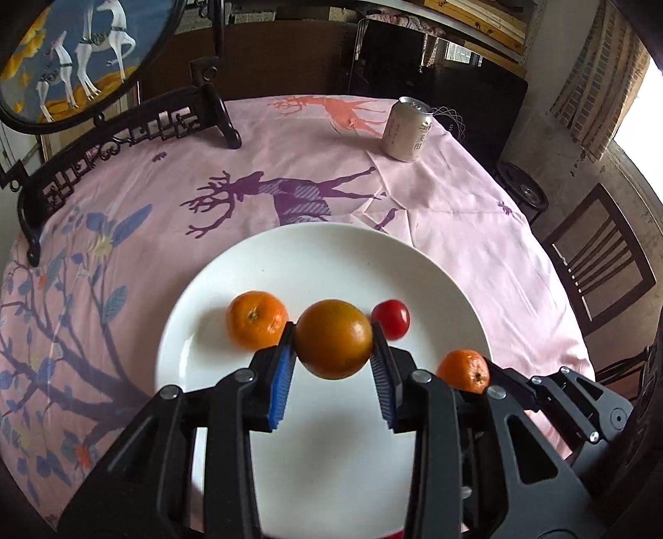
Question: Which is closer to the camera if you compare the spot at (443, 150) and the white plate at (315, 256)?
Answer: Pretty sure it's the white plate at (315, 256).

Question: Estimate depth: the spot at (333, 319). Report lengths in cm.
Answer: Its depth is about 10.3cm.

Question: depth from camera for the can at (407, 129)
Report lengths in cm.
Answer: Close to 30.9cm.

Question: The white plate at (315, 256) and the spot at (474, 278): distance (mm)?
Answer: They're about 176mm apart.

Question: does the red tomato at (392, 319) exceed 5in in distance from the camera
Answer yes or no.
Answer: Yes

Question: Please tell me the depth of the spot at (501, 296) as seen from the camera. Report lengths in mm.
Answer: The depth is 242mm.

